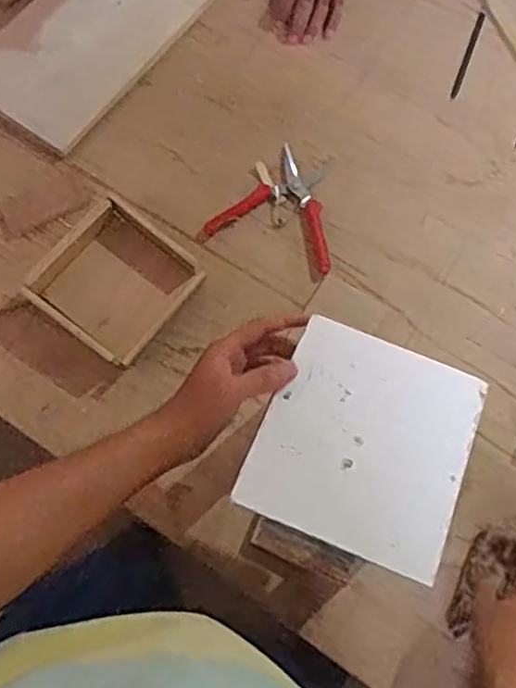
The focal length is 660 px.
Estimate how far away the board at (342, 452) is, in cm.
50.4
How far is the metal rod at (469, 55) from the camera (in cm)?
92.4
